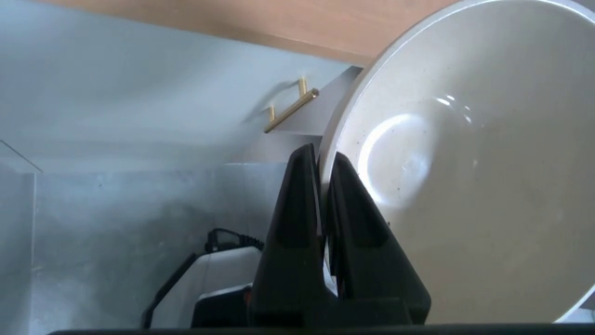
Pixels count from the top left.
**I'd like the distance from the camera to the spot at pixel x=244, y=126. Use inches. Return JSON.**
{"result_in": 18.7}

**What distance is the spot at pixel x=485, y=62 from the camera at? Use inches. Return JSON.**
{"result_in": 5.4}

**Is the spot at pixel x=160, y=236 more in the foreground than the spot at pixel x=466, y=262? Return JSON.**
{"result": false}

